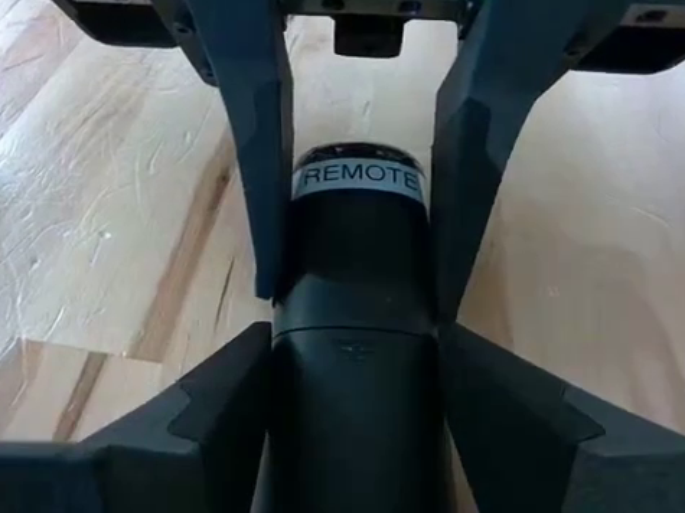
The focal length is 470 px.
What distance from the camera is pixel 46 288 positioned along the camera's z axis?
12.1 centimetres

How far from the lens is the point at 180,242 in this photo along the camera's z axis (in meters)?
0.13

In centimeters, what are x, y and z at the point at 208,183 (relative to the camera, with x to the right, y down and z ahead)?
(-4.2, -2.3, 14.4)

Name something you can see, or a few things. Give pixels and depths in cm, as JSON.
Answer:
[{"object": "black remote", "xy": [352, 306], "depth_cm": 10.2}]

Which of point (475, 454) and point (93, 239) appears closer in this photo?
point (475, 454)

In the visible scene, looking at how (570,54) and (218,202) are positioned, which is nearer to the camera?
(570,54)

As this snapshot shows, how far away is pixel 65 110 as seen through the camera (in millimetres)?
157

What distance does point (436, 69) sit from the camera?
0.590 feet

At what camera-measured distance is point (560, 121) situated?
170 millimetres

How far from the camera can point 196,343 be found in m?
0.12

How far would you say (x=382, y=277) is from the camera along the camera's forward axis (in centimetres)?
10.7

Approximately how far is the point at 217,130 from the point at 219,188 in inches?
0.99

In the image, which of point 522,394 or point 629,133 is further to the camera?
point 629,133

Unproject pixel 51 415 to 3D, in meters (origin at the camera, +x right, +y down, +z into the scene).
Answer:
(-0.069, 0.038, 0.104)

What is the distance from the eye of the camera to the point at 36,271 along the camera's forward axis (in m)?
0.12

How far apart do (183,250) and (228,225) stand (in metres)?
0.01

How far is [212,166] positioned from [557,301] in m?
0.11

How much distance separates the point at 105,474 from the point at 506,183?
0.473 ft
